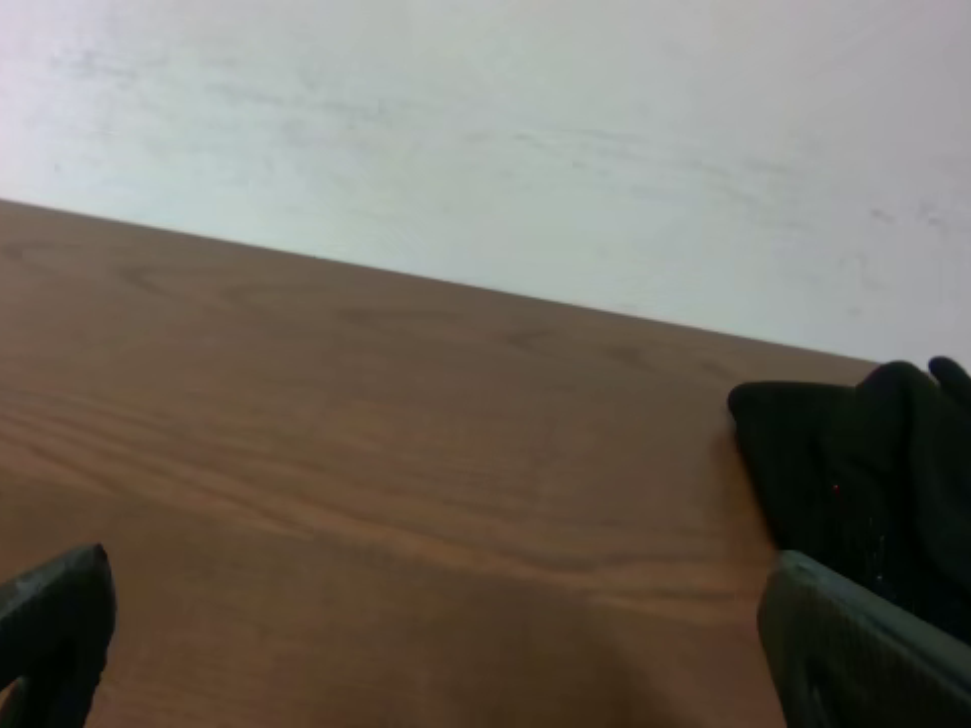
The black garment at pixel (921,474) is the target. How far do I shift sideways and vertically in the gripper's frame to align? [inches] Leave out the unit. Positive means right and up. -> 8.8, -4.0
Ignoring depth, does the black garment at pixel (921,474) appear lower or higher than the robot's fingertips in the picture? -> higher
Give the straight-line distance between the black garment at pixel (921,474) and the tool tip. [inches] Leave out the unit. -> 12.0
